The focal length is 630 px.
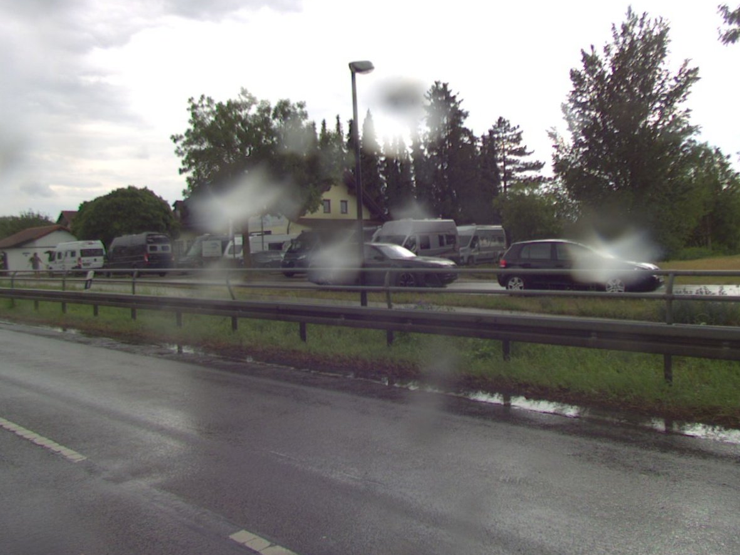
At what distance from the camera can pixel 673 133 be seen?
3031cm

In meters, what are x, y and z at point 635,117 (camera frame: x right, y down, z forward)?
(12.67, -7.42, 29.36)

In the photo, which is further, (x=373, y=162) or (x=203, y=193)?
(x=373, y=162)

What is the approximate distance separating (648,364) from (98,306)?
1240 cm

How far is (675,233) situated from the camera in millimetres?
39467

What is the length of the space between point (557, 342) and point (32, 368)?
737 cm

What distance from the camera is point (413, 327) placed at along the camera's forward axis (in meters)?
8.61

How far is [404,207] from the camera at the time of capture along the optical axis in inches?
2449

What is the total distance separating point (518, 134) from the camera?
73.0 m

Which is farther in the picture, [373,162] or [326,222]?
[373,162]

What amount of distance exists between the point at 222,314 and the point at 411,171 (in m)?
51.1

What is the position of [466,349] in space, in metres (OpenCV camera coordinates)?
(1.46, 1.06, 9.42)

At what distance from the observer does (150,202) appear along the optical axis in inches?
2036

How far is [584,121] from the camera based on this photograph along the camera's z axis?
33.1 metres

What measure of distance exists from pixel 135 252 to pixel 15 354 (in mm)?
31443

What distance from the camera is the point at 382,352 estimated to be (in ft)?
30.3

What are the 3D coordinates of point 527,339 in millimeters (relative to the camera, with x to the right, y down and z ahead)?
(1869, 716, 7416)

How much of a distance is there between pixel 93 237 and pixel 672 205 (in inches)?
1658

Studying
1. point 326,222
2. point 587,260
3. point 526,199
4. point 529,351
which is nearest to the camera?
point 529,351

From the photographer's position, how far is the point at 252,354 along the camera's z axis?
10.0 meters

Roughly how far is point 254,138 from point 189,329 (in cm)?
2132

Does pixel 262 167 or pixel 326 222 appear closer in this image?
pixel 262 167

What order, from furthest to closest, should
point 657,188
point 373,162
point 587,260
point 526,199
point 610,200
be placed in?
point 373,162 → point 526,199 → point 657,188 → point 610,200 → point 587,260
